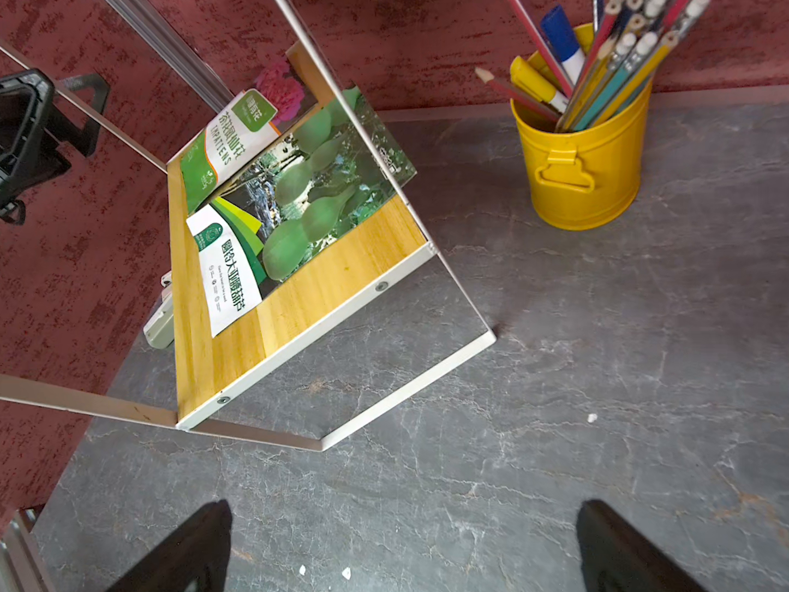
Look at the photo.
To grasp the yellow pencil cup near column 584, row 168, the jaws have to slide right.
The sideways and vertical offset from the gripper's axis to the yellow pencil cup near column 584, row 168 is 5 inches to the right and 2 inches up.
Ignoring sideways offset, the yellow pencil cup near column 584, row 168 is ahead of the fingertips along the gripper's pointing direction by 9 inches.
